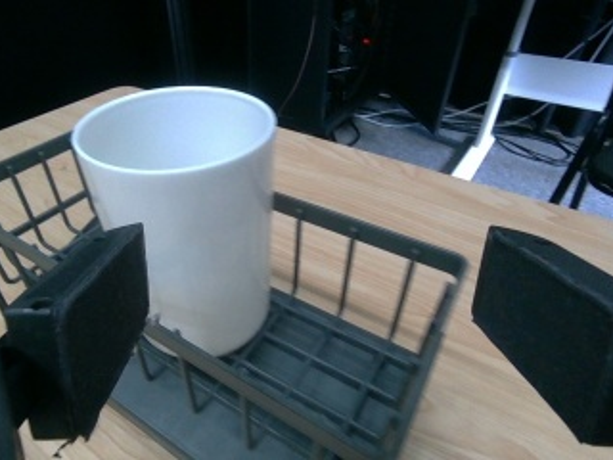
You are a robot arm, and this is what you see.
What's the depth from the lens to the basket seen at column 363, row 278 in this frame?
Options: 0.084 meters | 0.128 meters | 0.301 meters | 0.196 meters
0.301 meters
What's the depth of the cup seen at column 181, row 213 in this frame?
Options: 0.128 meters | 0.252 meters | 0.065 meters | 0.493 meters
0.128 meters
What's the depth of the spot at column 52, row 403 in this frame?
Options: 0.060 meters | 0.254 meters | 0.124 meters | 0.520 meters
0.060 meters
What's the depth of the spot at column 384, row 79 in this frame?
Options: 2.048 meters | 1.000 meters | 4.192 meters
2.048 meters
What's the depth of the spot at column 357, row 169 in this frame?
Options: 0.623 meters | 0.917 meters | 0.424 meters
0.424 meters
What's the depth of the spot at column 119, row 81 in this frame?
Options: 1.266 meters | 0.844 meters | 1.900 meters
1.266 meters
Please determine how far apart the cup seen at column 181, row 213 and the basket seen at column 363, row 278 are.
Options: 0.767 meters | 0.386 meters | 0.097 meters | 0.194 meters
0.194 meters
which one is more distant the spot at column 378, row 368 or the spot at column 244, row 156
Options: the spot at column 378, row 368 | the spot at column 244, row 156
the spot at column 378, row 368
